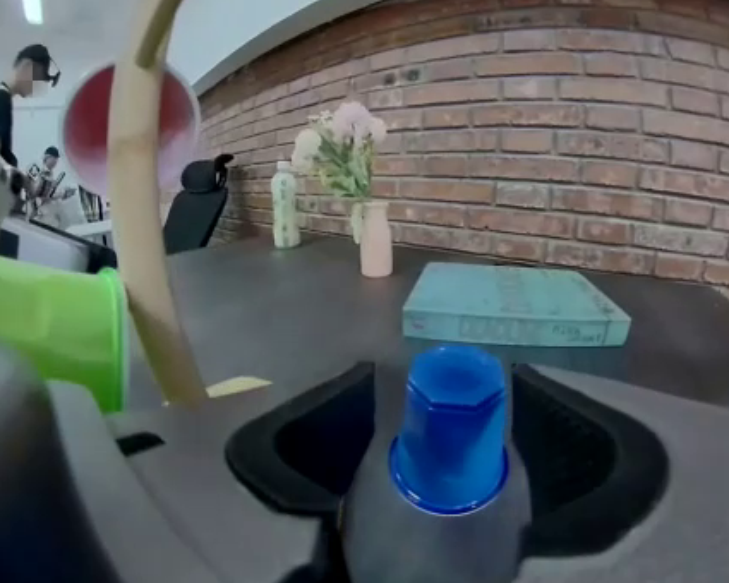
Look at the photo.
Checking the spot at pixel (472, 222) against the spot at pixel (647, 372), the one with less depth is the spot at pixel (647, 372).
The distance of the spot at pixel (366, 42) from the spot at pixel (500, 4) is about 38 cm.
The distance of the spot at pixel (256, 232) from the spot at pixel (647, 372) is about 125 cm.
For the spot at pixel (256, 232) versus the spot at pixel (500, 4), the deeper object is the spot at pixel (256, 232).
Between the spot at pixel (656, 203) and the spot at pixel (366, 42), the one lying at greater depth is the spot at pixel (366, 42).
